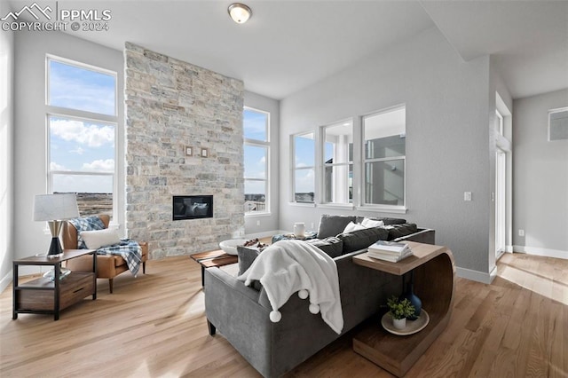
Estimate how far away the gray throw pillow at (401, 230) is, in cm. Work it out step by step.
Endpoints: (388, 234), (416, 225)
True span ~ 30.5 cm
Span in pixels = sqrt((416 - 388)**2 + (234 - 225)**2) = 29 px
Focal length ~ 260 px
Distance from the camera = focal length * true span / span in pixels = 260 * 30.5 / 29 = 273.4 cm
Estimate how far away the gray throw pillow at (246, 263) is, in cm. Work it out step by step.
Endpoints: (250, 247), (249, 287)
True span ~ 28.5 cm
Span in pixels = sqrt((250 - 249)**2 + (287 - 247)**2) = 40 px
Distance from the camera = focal length * true span / span in pixels = 260 * 28.5 / 40 = 185.2 cm
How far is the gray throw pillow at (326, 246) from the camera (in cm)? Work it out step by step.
Endpoints: (307, 241), (342, 253)
True span ~ 28.3 cm
Span in pixels = sqrt((342 - 307)**2 + (253 - 241)**2) = 37 px
Distance from the camera = focal length * true span / span in pixels = 260 * 28.3 / 37 = 198.9 cm
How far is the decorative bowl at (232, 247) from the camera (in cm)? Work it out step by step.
Endpoints: (219, 243), (248, 239)
True span ~ 35.1 cm
Span in pixels = sqrt((248 - 219)**2 + (243 - 239)**2) = 29 px
Distance from the camera = focal length * true span / span in pixels = 260 * 35.1 / 29 = 314.7 cm
